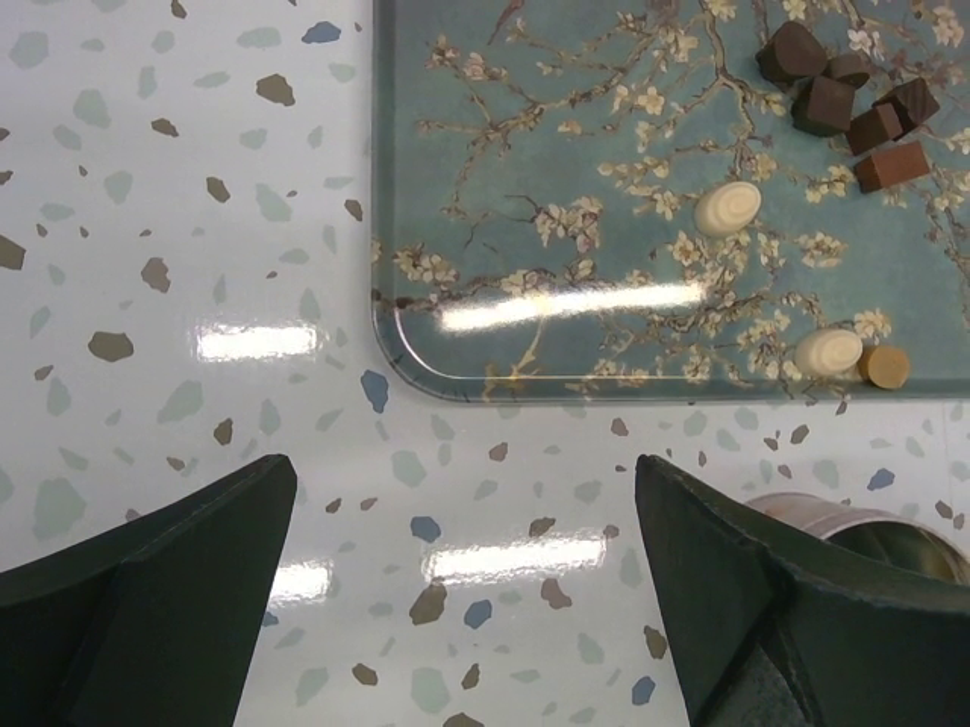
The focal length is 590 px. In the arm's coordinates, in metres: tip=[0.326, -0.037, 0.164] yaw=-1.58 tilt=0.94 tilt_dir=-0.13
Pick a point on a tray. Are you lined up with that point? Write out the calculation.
Tray: at (547, 158)
Going straight down, the gripper lands at: (425, 442)
Gap right in the image ≈ 0.062 m
Gap up in the image ≈ 0.148 m
Image right, in the arm's axes = (cos(yaw), sin(yaw)) = (cos(-1.58), sin(-1.58)) = (-0.009, -1.000)
Image up, in the arm's axes = (-sin(yaw), cos(yaw)) = (1.000, -0.009)
Move = gap right * image right + gap up * image up = 0.062 * (-0.009, -1.000) + 0.148 * (1.000, -0.009) = (0.147, -0.063) m
Goal = tip + move = (0.326, -0.037) + (0.147, -0.063) = (0.473, -0.100) m
Distance to move = sqrt(0.147^2 + (-0.063)^2) = 0.160 m
Lined up (within 0.02 m)? 0.160 >= 0.02, so no
